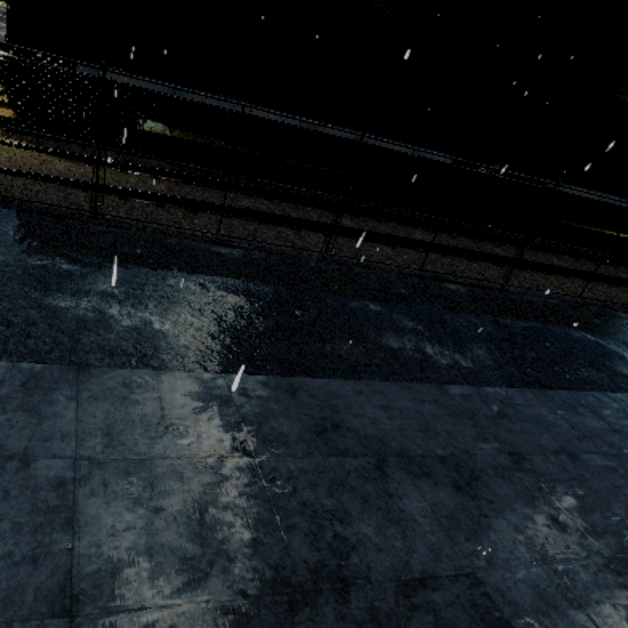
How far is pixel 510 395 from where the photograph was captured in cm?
657

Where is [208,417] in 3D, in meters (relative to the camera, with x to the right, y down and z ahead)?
(-0.94, 0.92, 4.35)

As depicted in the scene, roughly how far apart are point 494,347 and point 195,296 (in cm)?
496

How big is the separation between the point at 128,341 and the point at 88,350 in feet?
1.66

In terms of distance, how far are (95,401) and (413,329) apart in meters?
5.43

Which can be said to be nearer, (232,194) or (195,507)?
(195,507)

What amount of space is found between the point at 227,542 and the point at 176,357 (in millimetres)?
3054

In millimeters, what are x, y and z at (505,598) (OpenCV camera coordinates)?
(1342, 2010, 3511)

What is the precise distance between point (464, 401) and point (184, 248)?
5024 mm

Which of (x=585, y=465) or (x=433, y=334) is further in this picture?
(x=433, y=334)

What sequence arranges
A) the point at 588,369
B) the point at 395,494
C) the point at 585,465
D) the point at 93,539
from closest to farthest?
the point at 93,539
the point at 395,494
the point at 585,465
the point at 588,369

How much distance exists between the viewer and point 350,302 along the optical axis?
8468 mm

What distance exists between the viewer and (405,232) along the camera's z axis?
43.6ft

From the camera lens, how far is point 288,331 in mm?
7236

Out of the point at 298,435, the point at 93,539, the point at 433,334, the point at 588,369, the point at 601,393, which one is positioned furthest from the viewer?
the point at 588,369

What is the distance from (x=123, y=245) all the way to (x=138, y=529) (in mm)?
5676

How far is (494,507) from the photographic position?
4.42 meters

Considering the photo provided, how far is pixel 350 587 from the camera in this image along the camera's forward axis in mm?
3180

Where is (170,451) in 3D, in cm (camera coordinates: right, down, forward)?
(-114, 109, 382)

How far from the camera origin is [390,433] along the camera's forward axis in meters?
4.98

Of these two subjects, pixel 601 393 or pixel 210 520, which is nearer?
pixel 210 520

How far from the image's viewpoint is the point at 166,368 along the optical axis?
5646 millimetres

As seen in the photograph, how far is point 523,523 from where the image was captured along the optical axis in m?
4.34
